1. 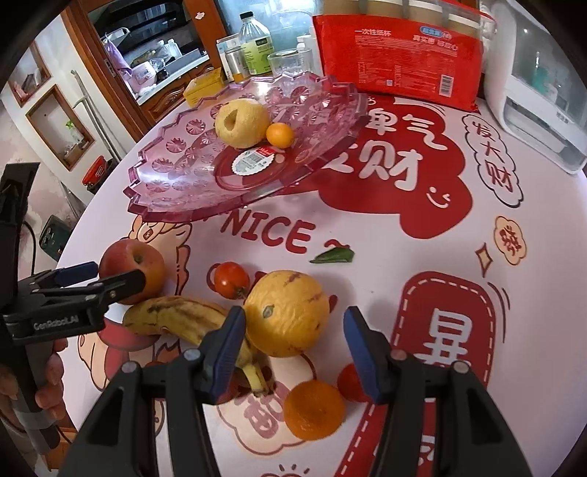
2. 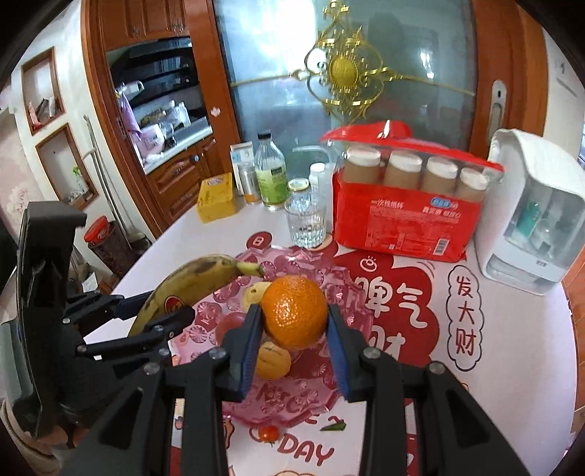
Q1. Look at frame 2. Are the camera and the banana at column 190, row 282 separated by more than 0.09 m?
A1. Yep

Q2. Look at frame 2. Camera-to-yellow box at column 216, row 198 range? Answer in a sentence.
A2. The depth is 0.566 m.

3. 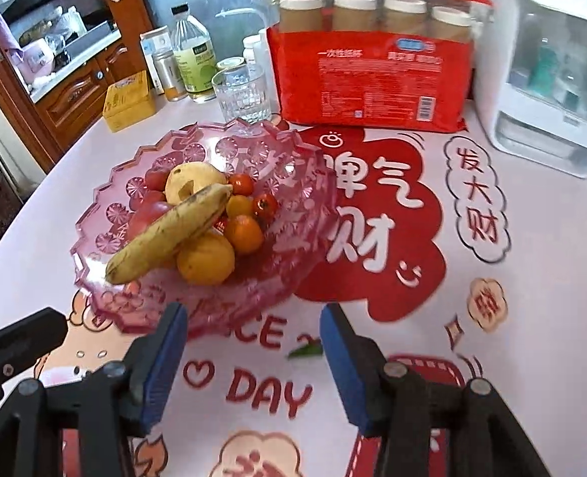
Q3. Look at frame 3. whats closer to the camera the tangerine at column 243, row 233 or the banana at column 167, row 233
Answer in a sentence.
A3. I'd say the banana.

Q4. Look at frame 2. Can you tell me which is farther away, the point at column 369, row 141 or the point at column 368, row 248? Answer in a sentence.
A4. The point at column 368, row 248 is the more distant one.

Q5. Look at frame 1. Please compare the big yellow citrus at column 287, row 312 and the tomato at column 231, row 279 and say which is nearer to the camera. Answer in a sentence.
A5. The big yellow citrus is nearer the lens.

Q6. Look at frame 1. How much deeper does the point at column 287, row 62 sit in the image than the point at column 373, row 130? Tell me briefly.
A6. Close to 0.101 m.

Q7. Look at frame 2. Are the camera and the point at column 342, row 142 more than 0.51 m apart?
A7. Nope

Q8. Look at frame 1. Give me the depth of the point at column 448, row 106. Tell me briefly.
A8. 0.260 m or so.

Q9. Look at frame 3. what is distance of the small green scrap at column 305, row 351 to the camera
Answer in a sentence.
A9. The camera is 0.259 m from the small green scrap at column 305, row 351.

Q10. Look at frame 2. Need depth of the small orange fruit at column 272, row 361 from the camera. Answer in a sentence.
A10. I'd say 0.255 m.

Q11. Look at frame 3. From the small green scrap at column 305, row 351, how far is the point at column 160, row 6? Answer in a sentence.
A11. I get 0.695 m.

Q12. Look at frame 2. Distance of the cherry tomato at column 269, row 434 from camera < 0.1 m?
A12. Nope

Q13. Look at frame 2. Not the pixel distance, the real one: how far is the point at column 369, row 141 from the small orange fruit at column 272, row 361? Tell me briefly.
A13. Roughly 0.343 m in a straight line.

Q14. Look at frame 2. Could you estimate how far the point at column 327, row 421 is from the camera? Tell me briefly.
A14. About 0.233 m.

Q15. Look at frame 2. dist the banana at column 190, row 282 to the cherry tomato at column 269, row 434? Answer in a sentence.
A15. They're about 0.214 m apart.

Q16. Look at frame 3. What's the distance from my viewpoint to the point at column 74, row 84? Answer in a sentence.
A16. It's about 1.056 m away.

